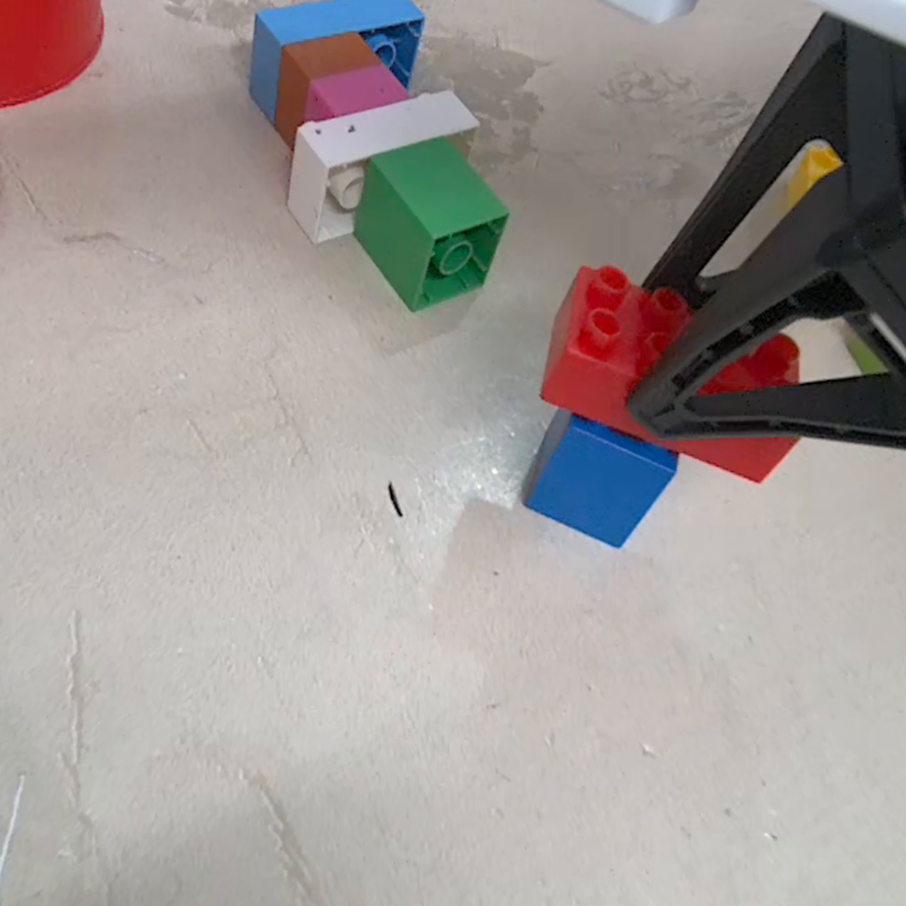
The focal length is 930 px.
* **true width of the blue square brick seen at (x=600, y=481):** 0.03 m
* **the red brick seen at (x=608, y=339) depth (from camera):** 0.24 m
